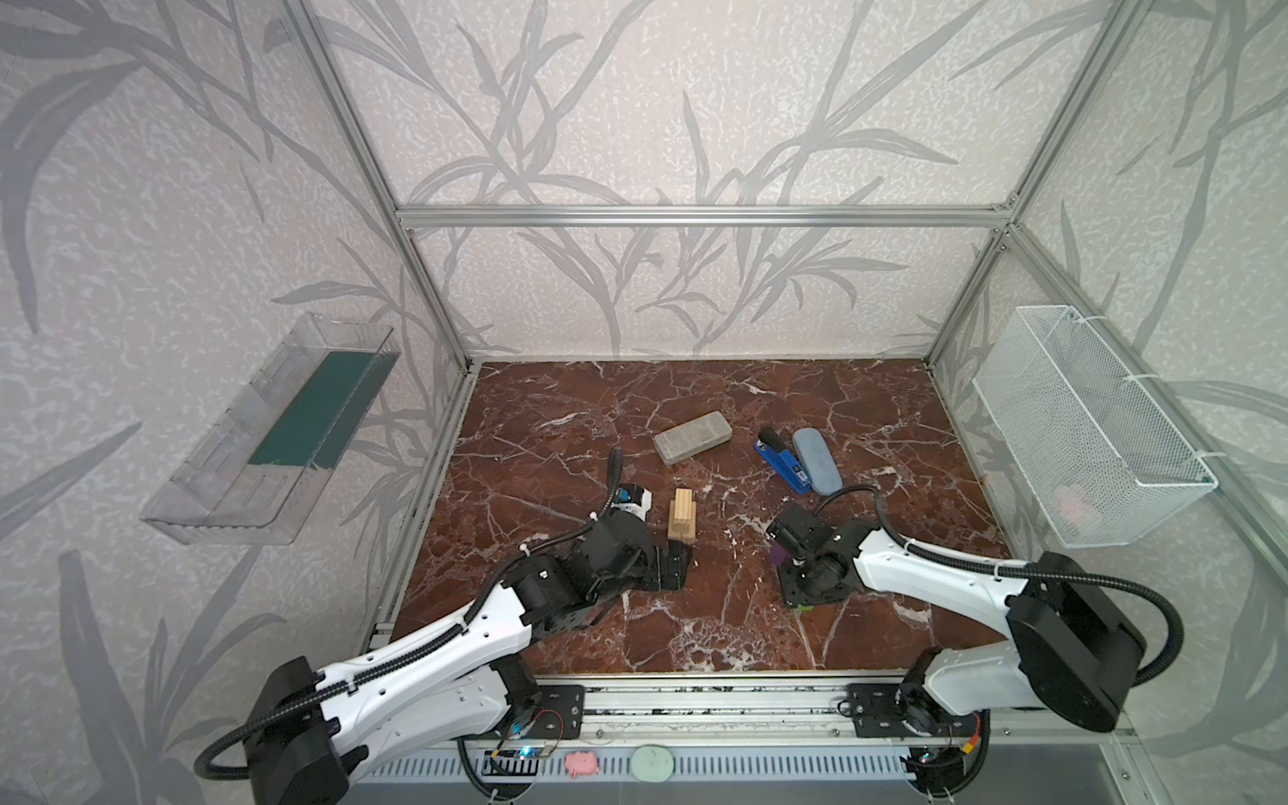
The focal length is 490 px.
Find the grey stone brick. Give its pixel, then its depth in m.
(714, 429), 1.066 m
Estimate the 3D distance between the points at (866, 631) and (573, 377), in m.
0.824
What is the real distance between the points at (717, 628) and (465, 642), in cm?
47.1
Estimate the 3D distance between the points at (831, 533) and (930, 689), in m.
0.230
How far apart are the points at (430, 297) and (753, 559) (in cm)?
87.9
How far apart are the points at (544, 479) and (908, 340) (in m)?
0.944
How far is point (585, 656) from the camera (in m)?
0.810
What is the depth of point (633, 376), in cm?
122.0
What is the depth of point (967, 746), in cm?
71.6
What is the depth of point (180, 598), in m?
0.573
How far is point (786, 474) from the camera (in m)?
1.004
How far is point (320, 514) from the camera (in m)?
0.800
